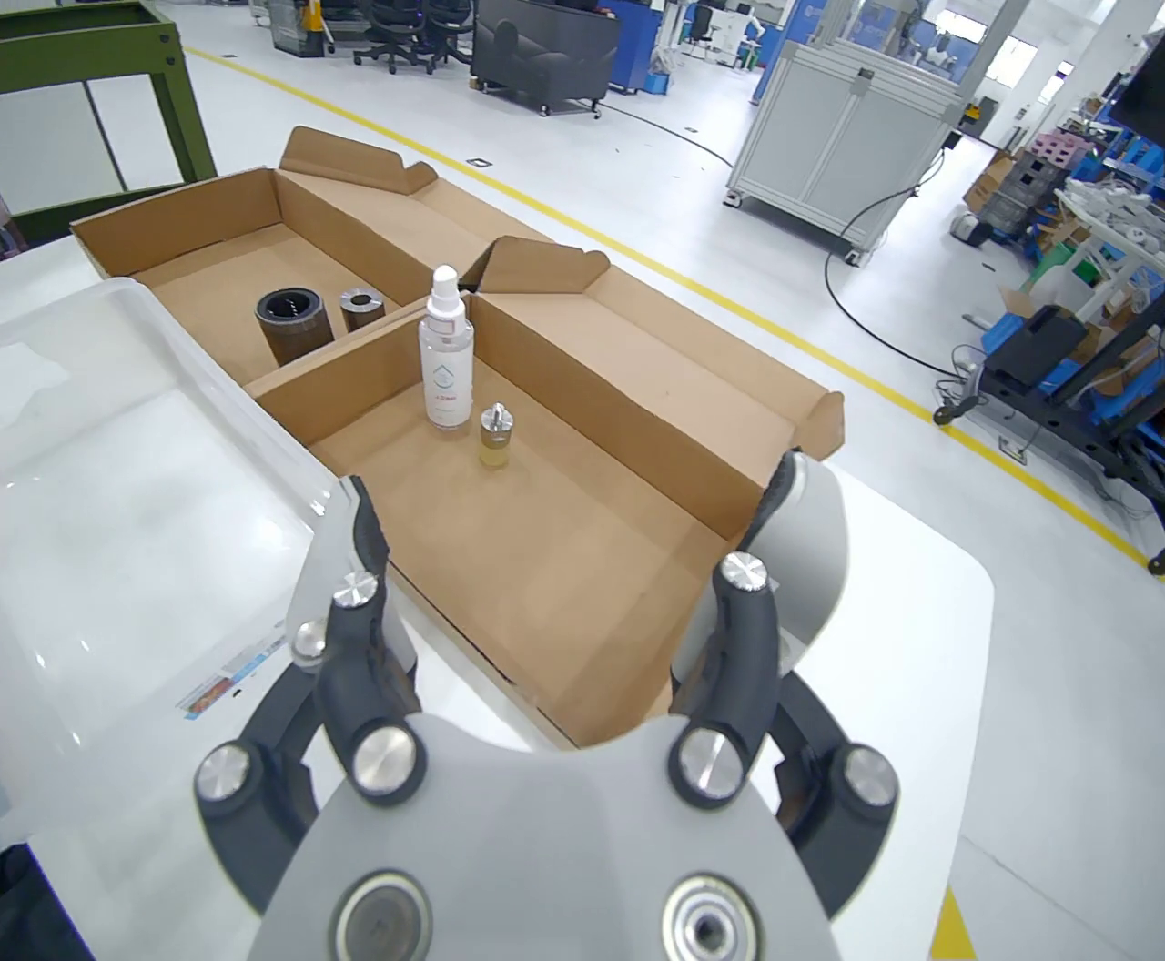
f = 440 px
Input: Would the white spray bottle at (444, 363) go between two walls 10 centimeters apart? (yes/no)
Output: Yes.
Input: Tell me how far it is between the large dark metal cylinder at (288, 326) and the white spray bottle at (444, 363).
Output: 13.1 centimeters.
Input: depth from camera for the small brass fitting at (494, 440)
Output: 34.3 centimeters.
